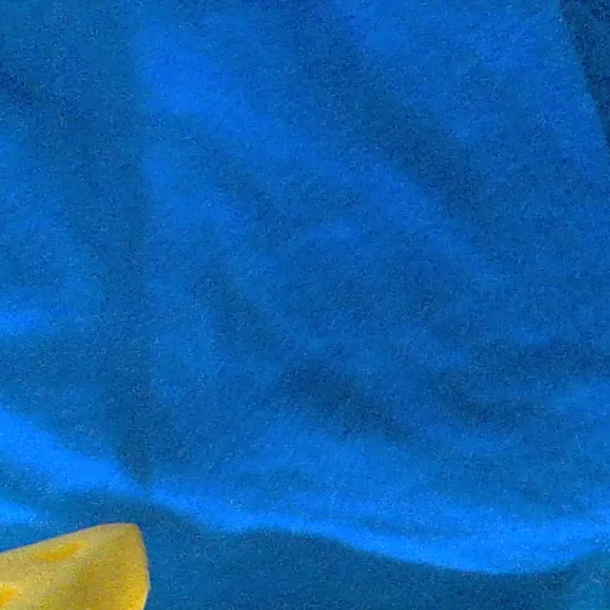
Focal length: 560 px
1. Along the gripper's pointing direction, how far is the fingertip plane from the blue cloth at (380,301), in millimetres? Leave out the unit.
7
